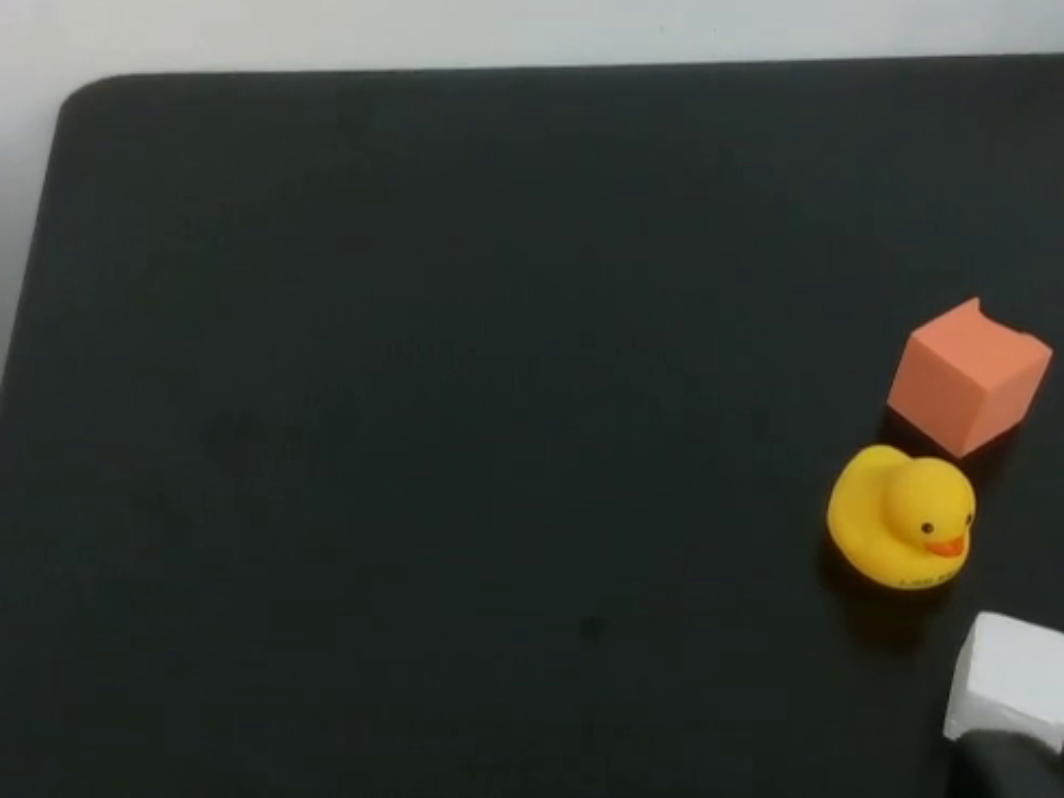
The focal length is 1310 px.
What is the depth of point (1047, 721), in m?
0.409
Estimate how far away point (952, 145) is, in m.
0.682
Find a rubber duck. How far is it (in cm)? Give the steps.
Pixel: (898, 509)
Edge pixels: (832, 500), (969, 538)
Apparent size = sqrt((969 - 832)**2 + (538 - 500)**2) = 142 px
True size ~ 5.1 cm
Distance = focal length * true size / apparent size = 1310 * 5.1 / 142 = 47.0 cm
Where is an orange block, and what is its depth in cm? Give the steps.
Pixel: (969, 375)
Edge pixels: (908, 339), (1024, 415)
Apparent size = sqrt((1024 - 908)**2 + (415 - 339)**2) = 139 px
True size ~ 5.7 cm
Distance = focal length * true size / apparent size = 1310 * 5.7 / 139 = 53.7 cm
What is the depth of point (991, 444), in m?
0.529
